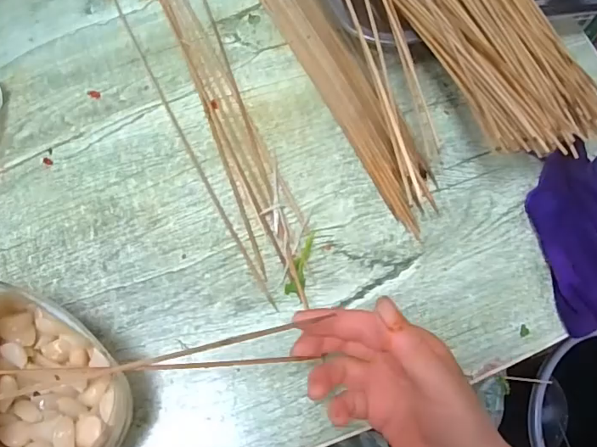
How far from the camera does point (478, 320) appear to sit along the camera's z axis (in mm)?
374

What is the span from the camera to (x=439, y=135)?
42.8cm

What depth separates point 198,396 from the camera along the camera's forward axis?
34.5cm

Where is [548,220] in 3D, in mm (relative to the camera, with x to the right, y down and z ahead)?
(204, -6, 394)

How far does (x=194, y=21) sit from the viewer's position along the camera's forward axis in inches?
17.97

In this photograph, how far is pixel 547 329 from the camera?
1.233 feet

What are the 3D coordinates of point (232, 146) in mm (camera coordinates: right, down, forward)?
(-52, -62, 410)

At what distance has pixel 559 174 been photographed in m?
0.406

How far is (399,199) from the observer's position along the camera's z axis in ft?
1.314

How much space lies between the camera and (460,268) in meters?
0.387

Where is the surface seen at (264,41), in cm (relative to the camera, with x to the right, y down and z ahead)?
(-3.1, -16.5, 45.3)

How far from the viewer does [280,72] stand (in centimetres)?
44.2
